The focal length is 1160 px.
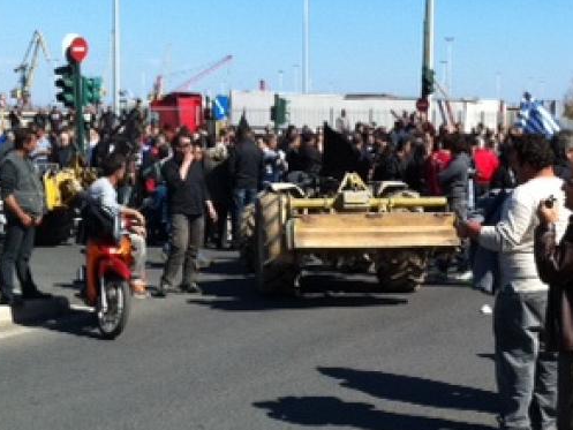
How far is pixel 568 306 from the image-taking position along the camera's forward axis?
17.8 ft

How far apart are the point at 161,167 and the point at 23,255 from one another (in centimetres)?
230

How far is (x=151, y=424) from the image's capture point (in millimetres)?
7600

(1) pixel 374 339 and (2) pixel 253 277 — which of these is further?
(2) pixel 253 277

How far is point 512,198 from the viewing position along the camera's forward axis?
265 inches

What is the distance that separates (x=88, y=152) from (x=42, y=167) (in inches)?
304

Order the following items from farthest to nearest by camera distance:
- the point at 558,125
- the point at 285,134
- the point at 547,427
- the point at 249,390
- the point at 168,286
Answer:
the point at 285,134 > the point at 558,125 > the point at 168,286 > the point at 249,390 > the point at 547,427

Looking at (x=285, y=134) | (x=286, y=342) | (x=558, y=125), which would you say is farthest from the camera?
(x=285, y=134)

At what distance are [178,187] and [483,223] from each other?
648 cm

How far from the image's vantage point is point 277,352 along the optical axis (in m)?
10.1

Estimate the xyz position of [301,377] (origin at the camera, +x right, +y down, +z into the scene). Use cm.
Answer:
(12, 125, 897)

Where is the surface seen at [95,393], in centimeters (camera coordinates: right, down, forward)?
(-138, 129, 858)

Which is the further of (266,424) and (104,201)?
(104,201)

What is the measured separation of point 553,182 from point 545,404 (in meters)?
1.40

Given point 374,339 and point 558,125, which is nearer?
point 374,339

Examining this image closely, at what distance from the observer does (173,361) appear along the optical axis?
9.75m

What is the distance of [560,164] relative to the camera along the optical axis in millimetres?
8631

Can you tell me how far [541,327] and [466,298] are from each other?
6579 millimetres

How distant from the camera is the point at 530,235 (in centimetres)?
673

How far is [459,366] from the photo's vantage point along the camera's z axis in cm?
933

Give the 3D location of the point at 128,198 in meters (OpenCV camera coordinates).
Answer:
(-2.63, -0.27, 19.77)

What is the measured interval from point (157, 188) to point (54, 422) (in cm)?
1220

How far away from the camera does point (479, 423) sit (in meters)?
7.50
